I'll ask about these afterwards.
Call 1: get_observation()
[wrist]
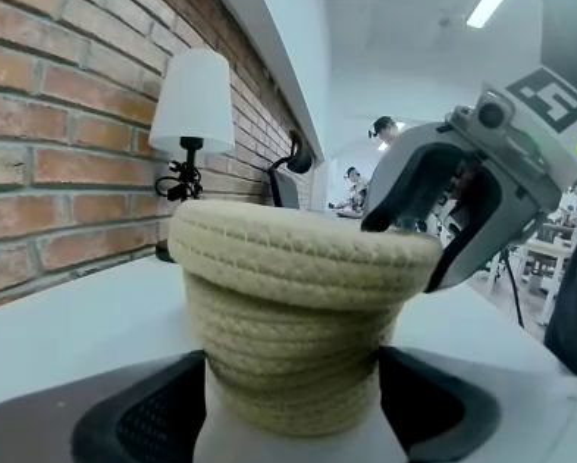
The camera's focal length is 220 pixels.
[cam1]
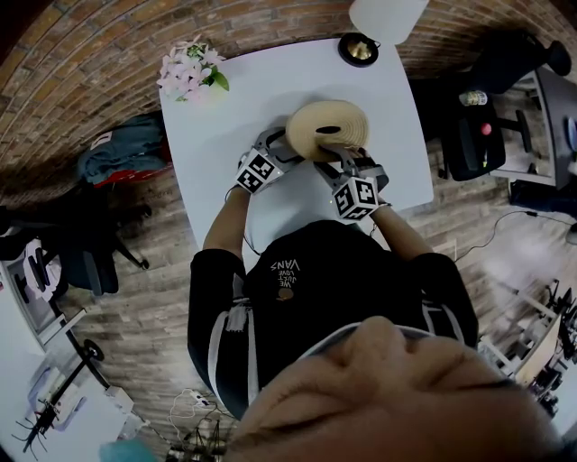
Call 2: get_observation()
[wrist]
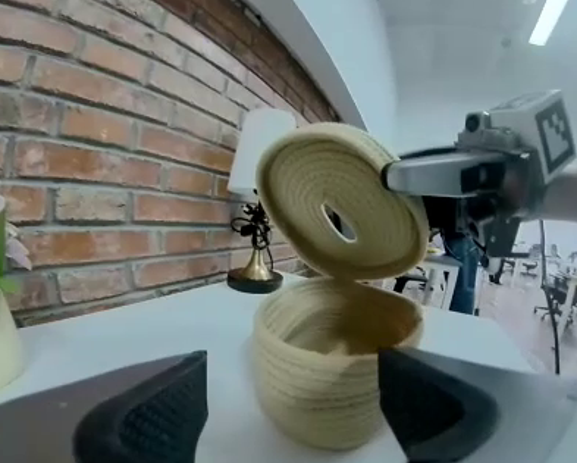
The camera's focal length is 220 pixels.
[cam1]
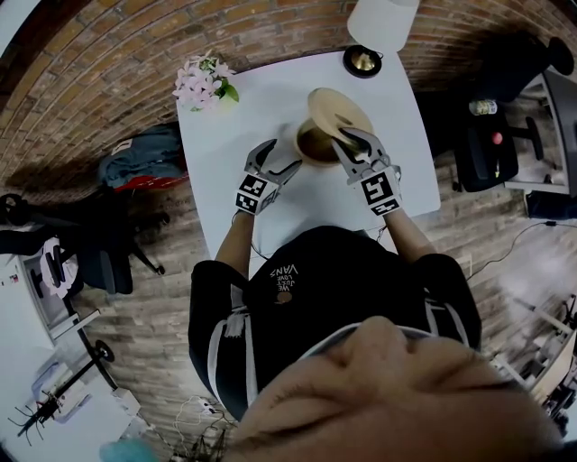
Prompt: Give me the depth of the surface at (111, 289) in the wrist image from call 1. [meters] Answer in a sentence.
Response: From the lens, the surface at (111, 289) in the wrist image from call 1 is about 0.248 m away.

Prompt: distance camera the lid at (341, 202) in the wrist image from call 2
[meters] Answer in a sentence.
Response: The range from the camera to the lid at (341, 202) in the wrist image from call 2 is 0.222 m.

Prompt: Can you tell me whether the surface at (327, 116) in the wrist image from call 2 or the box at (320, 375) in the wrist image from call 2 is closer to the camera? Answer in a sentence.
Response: Of the surface at (327, 116) in the wrist image from call 2 and the box at (320, 375) in the wrist image from call 2, the one in front from the camera's view is the box at (320, 375) in the wrist image from call 2.

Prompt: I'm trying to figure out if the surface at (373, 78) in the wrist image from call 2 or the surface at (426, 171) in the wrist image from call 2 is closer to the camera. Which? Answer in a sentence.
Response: Weighing the surface at (373, 78) in the wrist image from call 2 against the surface at (426, 171) in the wrist image from call 2 for camera distance, the nearer is the surface at (426, 171) in the wrist image from call 2.

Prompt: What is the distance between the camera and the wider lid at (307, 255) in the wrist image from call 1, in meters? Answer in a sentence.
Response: The camera is separated from the wider lid at (307, 255) in the wrist image from call 1 by 0.067 m.

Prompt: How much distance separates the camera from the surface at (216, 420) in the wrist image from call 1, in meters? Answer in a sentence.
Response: The picture puts the surface at (216, 420) in the wrist image from call 1 at a depth of 0.104 m.

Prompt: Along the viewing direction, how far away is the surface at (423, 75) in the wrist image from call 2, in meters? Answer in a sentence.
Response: The camera sees the surface at (423, 75) in the wrist image from call 2 at a depth of 2.358 m.

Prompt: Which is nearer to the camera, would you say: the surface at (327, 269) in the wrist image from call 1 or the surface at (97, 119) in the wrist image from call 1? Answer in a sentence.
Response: Weighing the surface at (327, 269) in the wrist image from call 1 against the surface at (97, 119) in the wrist image from call 1 for camera distance, the nearer is the surface at (327, 269) in the wrist image from call 1.

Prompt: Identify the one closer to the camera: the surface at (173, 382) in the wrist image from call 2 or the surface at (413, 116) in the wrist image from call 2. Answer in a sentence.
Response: Of the two, the surface at (173, 382) in the wrist image from call 2 and the surface at (413, 116) in the wrist image from call 2, the one nearest the camera is the surface at (173, 382) in the wrist image from call 2.

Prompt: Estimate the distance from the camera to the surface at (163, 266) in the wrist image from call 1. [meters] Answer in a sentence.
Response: Judging by eye, the surface at (163, 266) in the wrist image from call 1 is 0.348 m from the camera.

